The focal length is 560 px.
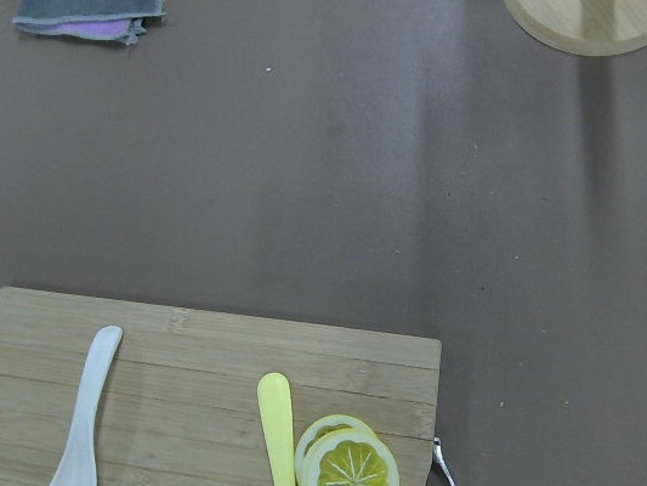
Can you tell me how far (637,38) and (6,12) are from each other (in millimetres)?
546

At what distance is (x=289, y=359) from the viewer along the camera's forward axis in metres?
0.387

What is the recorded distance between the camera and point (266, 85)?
18.44 inches

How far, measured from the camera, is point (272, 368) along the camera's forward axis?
38.6 cm

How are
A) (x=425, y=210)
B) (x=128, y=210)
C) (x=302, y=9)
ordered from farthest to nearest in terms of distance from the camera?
(x=302, y=9) > (x=128, y=210) > (x=425, y=210)

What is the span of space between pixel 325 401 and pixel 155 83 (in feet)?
0.988

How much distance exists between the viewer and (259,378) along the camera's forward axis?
0.386 meters

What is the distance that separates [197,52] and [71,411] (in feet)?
0.988

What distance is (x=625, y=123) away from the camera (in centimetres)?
41.8

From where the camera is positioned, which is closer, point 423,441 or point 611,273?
point 423,441

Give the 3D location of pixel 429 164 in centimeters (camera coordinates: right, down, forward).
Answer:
(8.1, -6.0, 43.0)

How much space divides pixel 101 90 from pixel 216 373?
0.267 meters

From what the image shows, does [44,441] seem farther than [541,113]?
No

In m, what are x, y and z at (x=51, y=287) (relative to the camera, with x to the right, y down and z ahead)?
(-0.211, 0.034, 0.444)

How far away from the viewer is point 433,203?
421mm

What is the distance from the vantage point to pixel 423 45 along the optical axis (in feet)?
1.507

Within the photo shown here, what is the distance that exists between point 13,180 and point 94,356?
0.181 meters

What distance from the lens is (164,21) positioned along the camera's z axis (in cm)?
49.9

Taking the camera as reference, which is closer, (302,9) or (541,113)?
(541,113)

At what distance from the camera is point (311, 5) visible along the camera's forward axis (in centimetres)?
48.4

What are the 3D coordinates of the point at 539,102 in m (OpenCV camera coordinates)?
(0.169, -0.110, 0.432)

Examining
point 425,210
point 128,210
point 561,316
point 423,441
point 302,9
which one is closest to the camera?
point 423,441

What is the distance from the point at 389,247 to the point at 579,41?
0.727 ft
